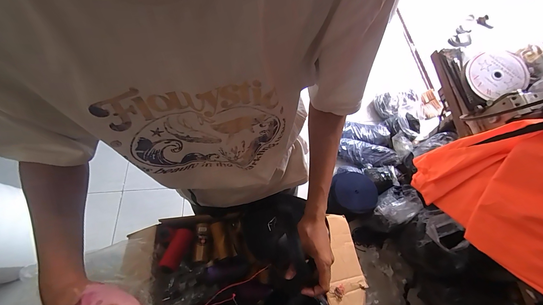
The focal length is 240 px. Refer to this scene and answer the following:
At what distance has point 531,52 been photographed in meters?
0.893

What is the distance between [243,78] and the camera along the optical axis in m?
0.261

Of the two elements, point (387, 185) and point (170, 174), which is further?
point (387, 185)

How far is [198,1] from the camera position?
19.1 centimetres

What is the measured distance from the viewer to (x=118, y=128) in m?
0.284

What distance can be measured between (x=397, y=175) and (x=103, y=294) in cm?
143.8

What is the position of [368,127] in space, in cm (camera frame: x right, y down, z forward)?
(62.5, -16.2, 153.5)

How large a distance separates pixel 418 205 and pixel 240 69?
4.340ft

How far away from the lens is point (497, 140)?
730 mm

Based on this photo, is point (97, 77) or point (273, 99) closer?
point (97, 77)

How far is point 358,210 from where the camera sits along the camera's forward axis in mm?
1219

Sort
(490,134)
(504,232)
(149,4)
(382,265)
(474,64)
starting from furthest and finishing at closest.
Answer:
(382,265)
(474,64)
(490,134)
(504,232)
(149,4)

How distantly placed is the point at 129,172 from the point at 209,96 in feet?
5.153

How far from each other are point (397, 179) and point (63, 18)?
1.473 m

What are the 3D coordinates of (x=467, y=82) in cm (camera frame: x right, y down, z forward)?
(70.6, -25.2, 85.6)

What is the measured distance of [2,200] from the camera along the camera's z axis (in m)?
1.189

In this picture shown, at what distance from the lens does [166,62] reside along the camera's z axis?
0.226 meters

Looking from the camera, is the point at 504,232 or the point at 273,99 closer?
the point at 273,99

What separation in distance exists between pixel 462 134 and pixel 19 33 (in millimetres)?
1115

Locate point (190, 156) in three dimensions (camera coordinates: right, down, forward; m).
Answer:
(-0.126, 0.006, 0.371)

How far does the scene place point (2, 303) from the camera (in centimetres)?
134.1

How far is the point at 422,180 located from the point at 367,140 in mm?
517

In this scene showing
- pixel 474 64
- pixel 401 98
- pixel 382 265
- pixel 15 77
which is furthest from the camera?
pixel 401 98
